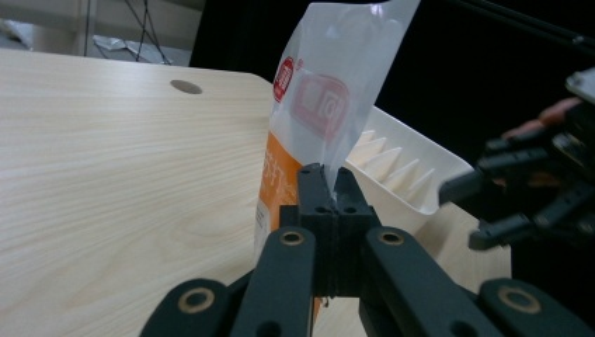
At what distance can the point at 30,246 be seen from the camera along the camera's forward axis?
0.181 metres

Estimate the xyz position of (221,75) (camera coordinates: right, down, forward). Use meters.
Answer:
(-0.154, -0.188, 0.609)

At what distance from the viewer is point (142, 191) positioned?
0.839ft

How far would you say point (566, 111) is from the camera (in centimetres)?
24.2

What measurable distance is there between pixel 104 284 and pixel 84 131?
17.5cm

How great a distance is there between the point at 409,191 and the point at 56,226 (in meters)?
0.362

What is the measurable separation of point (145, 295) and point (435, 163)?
379mm

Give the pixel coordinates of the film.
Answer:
(330, 84)

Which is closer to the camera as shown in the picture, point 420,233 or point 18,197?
point 18,197

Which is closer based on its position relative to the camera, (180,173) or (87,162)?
(87,162)

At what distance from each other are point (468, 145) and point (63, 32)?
1.542m

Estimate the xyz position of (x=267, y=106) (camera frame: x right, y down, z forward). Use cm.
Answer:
(-5.7, -11.7, 56.8)

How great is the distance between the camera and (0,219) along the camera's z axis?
18.7 centimetres

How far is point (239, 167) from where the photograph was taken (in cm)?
34.9

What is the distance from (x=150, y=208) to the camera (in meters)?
0.244

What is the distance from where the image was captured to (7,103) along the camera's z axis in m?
0.277

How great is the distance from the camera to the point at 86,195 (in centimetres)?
22.8

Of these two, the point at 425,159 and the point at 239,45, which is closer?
the point at 425,159
